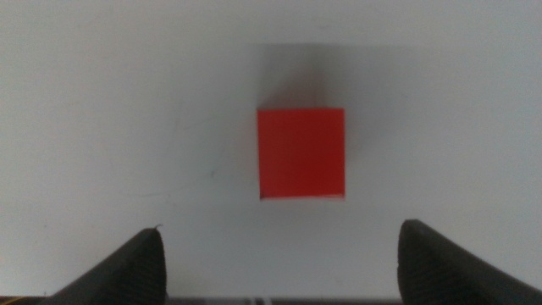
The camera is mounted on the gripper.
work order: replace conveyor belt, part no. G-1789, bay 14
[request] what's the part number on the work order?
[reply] the part number is G-1789.
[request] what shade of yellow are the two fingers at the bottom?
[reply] they aren't yellow, both fingers are black.
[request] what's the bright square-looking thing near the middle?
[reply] it looks like a plain red cube or block.
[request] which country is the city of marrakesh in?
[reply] marrakesh is in morocco.
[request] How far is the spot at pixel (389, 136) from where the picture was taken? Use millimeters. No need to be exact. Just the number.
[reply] 258
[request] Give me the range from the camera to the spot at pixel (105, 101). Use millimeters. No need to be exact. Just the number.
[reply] 249
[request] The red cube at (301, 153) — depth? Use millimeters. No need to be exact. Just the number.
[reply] 202
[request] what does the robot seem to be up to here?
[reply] it seems to be lining up its gripper to pick up the red block.
